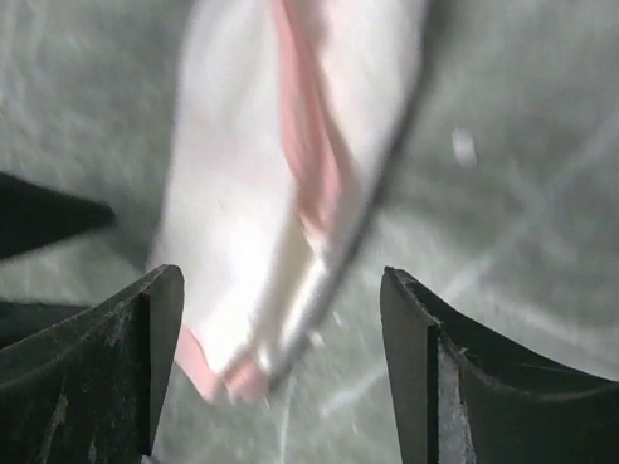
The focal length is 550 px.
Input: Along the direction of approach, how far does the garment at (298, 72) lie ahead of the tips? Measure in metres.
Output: Around 0.066 metres to go.
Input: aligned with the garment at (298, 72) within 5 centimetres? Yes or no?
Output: yes
